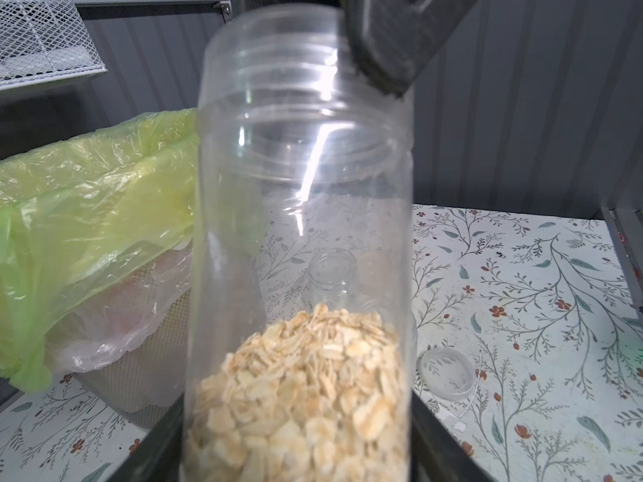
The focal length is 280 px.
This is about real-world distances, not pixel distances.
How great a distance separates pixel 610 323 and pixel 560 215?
0.27 metres

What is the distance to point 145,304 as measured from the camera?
20.4cm

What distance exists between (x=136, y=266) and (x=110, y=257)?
0.69 inches

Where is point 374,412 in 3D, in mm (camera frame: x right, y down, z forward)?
(11, 34, 60)

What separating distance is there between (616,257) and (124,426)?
712 mm

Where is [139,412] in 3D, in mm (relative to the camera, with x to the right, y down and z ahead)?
(-195, 172, 278)

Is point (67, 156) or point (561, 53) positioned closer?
point (67, 156)

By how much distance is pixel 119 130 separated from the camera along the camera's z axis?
0.34 m

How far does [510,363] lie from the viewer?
33.9cm

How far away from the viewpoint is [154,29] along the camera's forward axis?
0.51m

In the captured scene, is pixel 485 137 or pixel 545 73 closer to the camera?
pixel 545 73

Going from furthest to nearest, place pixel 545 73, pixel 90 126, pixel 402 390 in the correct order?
pixel 545 73 > pixel 90 126 > pixel 402 390

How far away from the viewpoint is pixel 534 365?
33.4 cm

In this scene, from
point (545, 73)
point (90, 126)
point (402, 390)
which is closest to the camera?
point (402, 390)

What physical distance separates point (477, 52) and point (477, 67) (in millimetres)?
23

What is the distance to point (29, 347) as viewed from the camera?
16.0 cm

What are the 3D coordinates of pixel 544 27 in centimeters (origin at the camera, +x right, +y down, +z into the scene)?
(33.0, -30.0, 44.8)

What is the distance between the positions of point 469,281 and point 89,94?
678mm

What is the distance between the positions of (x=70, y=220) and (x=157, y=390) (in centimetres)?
19.7

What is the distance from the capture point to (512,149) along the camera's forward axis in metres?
0.55

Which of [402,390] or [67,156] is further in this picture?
[67,156]

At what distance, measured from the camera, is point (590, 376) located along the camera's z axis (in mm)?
318

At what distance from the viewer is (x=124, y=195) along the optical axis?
16.4 centimetres
